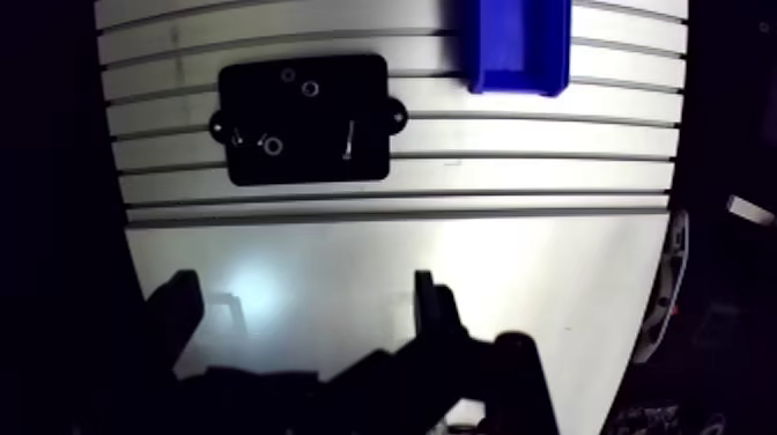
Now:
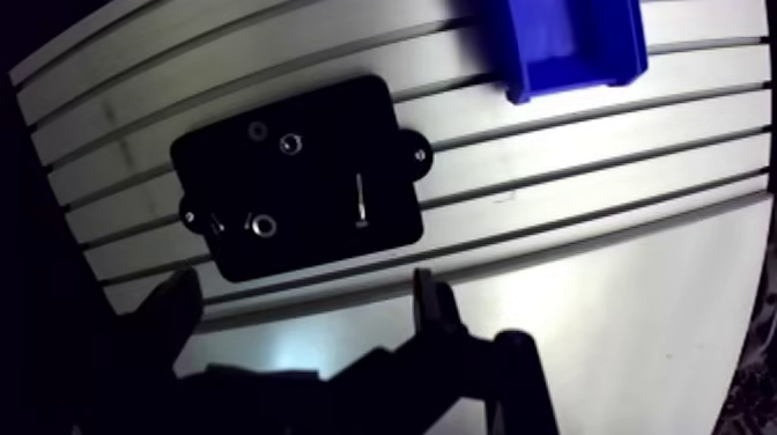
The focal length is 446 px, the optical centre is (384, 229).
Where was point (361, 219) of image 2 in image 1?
[346, 153]
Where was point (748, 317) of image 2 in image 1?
[643, 315]
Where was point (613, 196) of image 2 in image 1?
[535, 180]
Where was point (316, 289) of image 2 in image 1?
[297, 206]
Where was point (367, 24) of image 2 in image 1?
[383, 19]
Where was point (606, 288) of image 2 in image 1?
[520, 253]
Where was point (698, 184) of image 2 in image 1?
[607, 188]
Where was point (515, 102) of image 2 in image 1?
[471, 93]
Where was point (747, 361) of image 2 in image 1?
[640, 355]
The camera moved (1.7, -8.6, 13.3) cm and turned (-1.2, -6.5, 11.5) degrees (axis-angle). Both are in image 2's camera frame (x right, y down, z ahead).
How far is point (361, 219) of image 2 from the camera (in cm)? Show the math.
Match in image 1: (346, 153)
Lens distortion: small
Corrected for the turn = (346, 153) rotated by (1.2, 6.5, -11.5) degrees = (381, 148)
Parallax in y = 148 - 219 = -71 px
Pixels from centre = 148 - 229 = -81 px
Depth = (focal length * move down - pixels from centre * move ahead) / parallax = (446 * (-8.6) - (-81) * 13.3) / (-71) = (-3835.6 - (-1077.3)) / (-71) = -2758.3 / (-71) = 38.8 cm
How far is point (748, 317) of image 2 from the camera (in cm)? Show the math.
Match in image 1: (643, 315)
Lens distortion: too large to triangulate
Depth: about 43.8 cm
